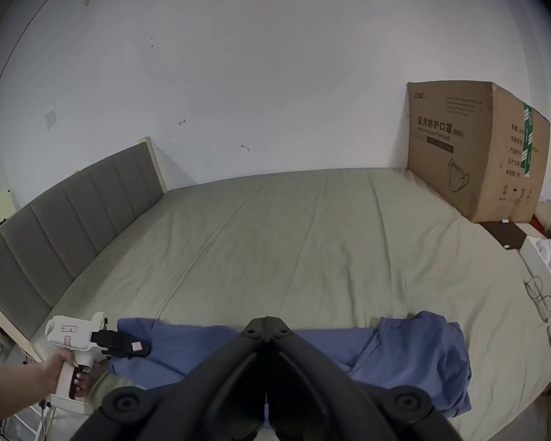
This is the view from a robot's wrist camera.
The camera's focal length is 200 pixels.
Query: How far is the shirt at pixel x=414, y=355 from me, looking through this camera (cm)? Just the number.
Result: 22.0
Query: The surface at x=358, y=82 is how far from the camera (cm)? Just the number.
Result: 83.7
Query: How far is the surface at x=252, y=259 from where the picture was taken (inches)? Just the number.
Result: 19.7
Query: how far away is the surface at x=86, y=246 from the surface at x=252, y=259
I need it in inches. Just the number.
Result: 28.5
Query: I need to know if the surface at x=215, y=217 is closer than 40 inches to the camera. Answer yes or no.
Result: Yes
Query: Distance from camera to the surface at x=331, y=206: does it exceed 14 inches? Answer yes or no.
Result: Yes
